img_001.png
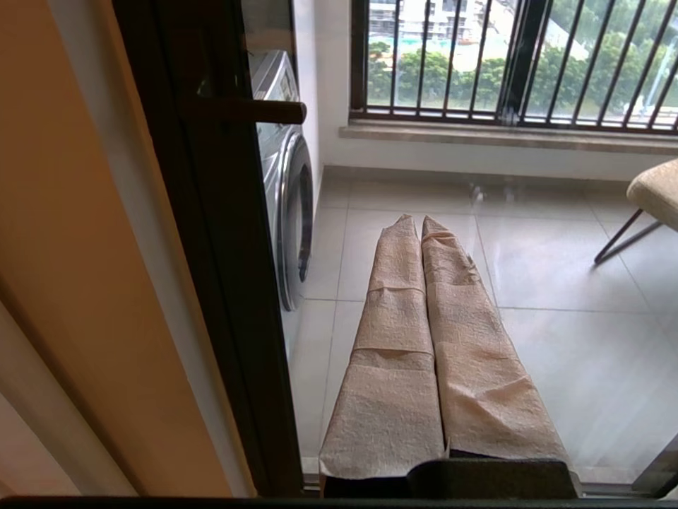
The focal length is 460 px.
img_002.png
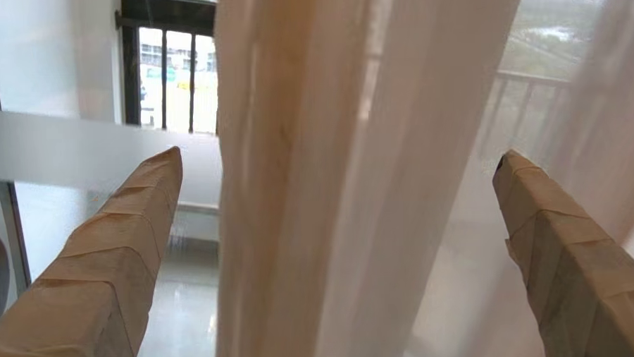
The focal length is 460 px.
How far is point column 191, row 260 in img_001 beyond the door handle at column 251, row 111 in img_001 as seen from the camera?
Roughly 18.6 cm farther from the camera.
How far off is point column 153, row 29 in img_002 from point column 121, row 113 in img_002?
About 38.6 cm apart.
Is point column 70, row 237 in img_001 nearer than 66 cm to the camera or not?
yes
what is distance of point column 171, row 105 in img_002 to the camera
The depth is 194.5 cm.
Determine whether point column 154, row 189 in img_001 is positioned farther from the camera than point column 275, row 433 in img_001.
no
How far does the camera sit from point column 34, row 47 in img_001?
38.9 cm, roughly.
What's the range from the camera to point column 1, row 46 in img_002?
About 127.6 cm.
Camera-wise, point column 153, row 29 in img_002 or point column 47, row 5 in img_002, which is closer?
Point column 47, row 5 in img_002, I think.
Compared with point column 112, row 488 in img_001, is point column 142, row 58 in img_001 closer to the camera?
yes
